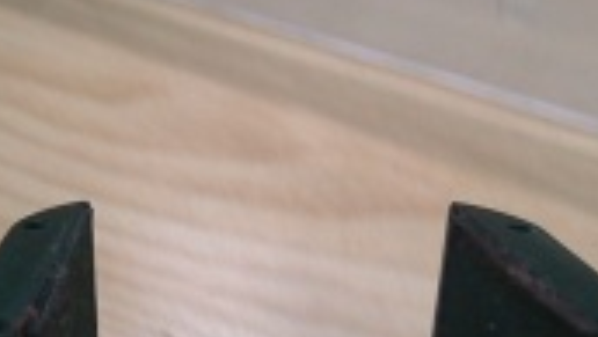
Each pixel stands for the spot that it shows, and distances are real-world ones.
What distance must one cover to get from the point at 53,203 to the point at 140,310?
0.144ft

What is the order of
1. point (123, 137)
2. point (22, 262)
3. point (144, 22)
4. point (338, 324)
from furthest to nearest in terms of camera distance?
point (144, 22) → point (123, 137) → point (338, 324) → point (22, 262)

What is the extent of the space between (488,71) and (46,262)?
0.16 m

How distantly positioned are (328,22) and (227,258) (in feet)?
0.28

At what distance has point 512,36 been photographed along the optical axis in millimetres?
208

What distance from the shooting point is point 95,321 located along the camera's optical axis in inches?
4.30

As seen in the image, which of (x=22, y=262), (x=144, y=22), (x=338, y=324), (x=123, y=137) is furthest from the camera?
(x=144, y=22)

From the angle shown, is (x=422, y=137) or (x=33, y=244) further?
(x=422, y=137)

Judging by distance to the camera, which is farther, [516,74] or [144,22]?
[144,22]

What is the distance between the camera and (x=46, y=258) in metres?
0.08

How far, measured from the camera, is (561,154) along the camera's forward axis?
210mm

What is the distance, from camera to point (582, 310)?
0.261 feet

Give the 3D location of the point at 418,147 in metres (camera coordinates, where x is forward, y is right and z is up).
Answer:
(0.212, 0.032, 0.005)

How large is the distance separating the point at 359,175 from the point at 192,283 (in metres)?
0.05

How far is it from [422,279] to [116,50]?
0.409 feet

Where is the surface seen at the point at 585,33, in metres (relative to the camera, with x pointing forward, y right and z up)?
(0.197, 0.069, 0.032)

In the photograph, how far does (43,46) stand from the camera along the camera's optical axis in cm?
24.3

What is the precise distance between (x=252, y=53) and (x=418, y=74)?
0.168 feet

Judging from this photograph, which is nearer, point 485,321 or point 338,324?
point 485,321

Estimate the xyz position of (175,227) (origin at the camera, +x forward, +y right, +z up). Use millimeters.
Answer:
(190, -32, -15)

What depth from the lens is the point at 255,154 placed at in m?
0.21

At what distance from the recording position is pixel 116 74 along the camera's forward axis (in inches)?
9.17

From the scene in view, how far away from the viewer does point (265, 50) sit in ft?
0.79
